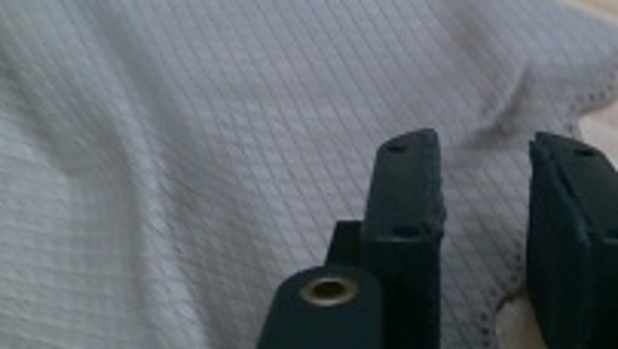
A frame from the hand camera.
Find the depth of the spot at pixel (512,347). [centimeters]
The camera is 10.2 cm from the spot at pixel (512,347).
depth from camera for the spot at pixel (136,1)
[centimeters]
14.5 cm, roughly.
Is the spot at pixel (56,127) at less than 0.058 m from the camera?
No.
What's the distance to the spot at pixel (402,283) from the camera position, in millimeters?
I'd estimate 74 mm.
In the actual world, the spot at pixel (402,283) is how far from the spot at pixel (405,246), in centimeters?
Best guess: 0.4 cm.
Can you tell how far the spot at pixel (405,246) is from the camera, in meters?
0.074 m.
